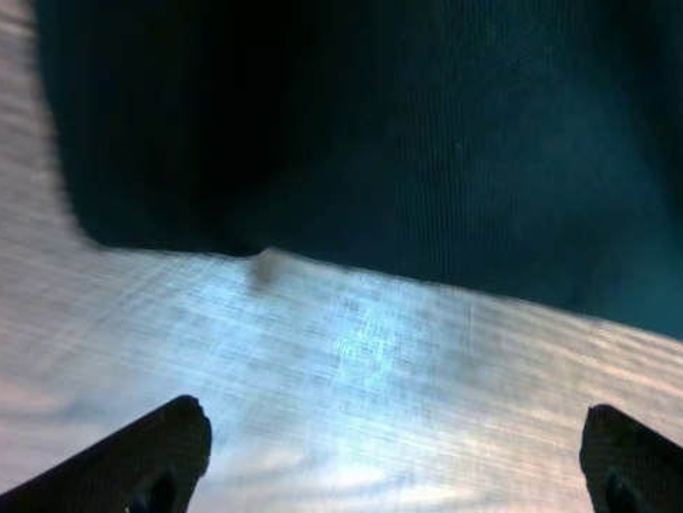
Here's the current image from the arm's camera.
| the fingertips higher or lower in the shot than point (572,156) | Lower. |
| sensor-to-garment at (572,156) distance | 107 mm. |
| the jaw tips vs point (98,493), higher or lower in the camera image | Higher. |
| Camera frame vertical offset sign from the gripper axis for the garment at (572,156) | Up. |
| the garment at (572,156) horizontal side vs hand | Right. |
